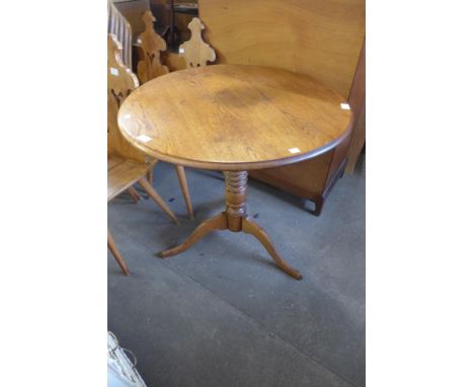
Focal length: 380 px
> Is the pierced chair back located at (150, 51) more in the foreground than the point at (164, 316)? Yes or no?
No
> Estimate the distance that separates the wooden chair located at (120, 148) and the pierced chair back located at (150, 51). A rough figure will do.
Around 66 cm
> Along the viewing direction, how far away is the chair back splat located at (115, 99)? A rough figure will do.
Around 134 cm
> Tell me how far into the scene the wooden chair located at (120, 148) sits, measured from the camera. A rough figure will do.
Around 143 cm
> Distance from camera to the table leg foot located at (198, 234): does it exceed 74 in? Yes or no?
No
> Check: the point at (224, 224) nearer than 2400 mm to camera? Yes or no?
Yes
